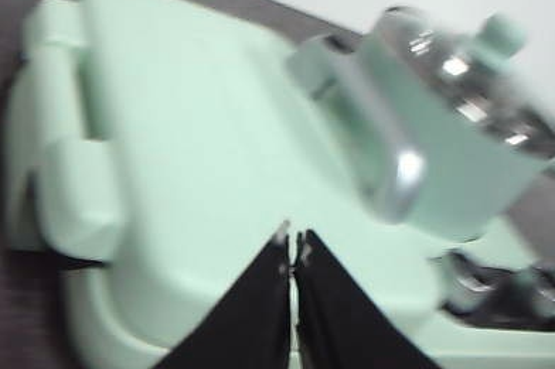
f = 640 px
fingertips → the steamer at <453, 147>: 11.5 inches
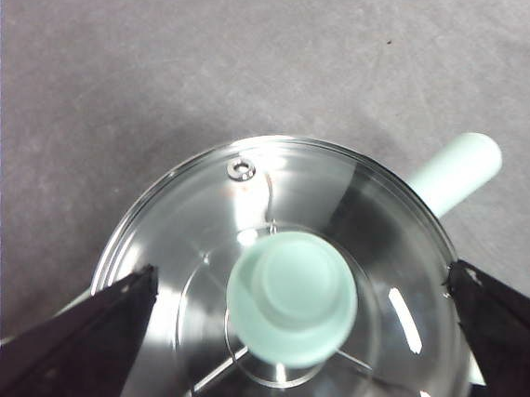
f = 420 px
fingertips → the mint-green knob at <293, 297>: 0.8 inches
